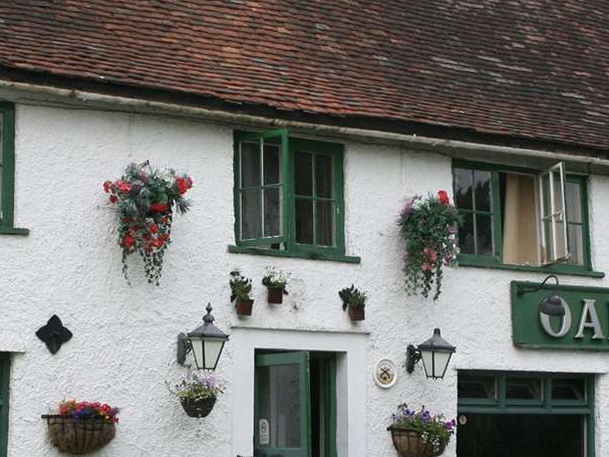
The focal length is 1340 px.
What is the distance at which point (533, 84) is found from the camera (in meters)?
16.2

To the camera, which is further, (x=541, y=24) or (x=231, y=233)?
(x=541, y=24)

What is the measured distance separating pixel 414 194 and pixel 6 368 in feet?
15.9

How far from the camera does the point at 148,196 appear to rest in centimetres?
1208

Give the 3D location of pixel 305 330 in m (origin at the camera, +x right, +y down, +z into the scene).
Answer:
(0.00, 1.02, 13.38)

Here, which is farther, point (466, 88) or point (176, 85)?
point (466, 88)

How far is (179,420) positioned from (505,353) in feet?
13.3

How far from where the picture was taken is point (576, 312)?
15.3 metres

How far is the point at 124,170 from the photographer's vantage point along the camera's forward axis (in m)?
12.4

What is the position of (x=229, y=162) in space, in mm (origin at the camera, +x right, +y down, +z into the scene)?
(-746, -654, 13195)

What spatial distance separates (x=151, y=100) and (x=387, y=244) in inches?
121

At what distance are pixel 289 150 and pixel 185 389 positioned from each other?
2583 millimetres

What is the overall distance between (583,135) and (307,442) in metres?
5.08

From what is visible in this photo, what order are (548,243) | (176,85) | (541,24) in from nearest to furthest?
1. (176,85)
2. (548,243)
3. (541,24)

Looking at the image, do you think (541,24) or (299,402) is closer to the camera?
(299,402)

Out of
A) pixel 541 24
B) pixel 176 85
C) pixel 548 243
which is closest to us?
pixel 176 85

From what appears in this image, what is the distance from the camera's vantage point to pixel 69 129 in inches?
483

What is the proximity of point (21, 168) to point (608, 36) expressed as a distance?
31.6 ft

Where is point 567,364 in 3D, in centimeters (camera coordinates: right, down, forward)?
(294, 153, 1533)

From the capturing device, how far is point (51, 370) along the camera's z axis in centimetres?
1194

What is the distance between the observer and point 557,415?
1546cm

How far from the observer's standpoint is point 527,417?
1519 cm

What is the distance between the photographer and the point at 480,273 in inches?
581
